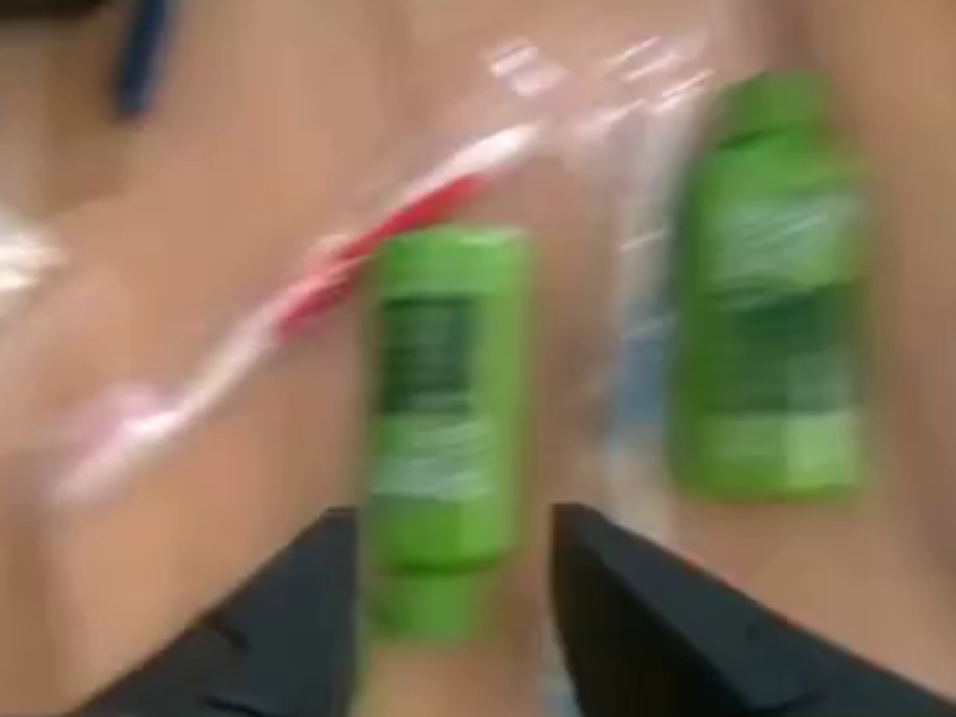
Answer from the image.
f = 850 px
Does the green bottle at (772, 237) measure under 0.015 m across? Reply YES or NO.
NO

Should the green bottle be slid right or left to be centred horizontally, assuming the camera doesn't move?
Left

